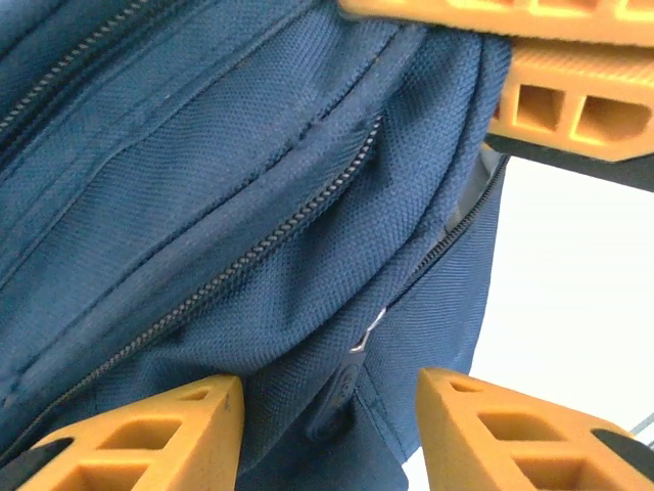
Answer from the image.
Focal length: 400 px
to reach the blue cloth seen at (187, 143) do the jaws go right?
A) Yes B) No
B) No
